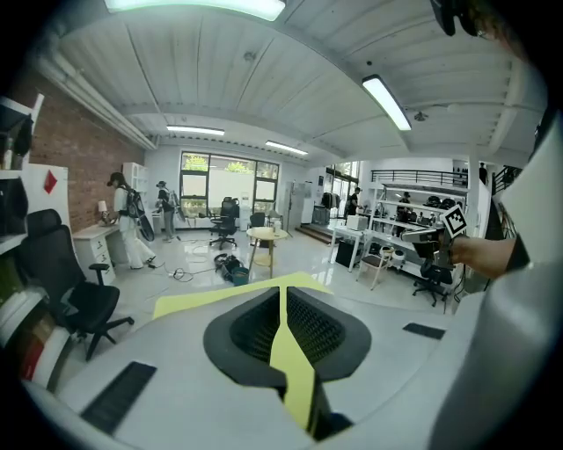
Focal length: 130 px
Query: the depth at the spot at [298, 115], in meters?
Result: Approximately 3.079 meters.
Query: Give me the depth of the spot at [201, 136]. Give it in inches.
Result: Approximately 183.4 inches.
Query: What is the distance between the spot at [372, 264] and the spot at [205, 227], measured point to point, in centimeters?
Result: Approximately 657.1 centimeters.
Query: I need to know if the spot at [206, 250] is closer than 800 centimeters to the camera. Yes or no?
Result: Yes.
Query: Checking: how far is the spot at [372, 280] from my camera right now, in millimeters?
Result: Approximately 2833 millimeters.
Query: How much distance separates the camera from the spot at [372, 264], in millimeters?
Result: Approximately 2514 millimeters.
